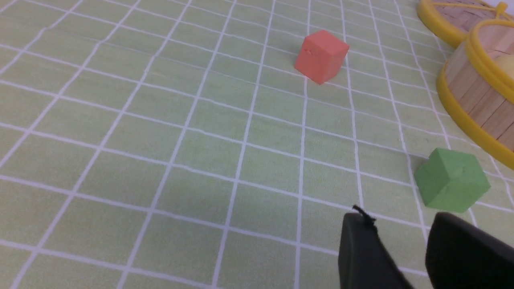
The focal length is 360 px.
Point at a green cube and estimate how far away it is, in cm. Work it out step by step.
Pixel: (451, 179)
Endpoints: (424, 204), (475, 157)
Apparent size = √((475 - 424)² + (204 - 157)²) = 69 px
Real size ≈ 5.4 cm
Distance = focal length × real size / apparent size = 360 × 5.4 / 69 = 28.2 cm
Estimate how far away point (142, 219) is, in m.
0.221
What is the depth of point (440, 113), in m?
0.387
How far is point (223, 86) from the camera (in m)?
0.328
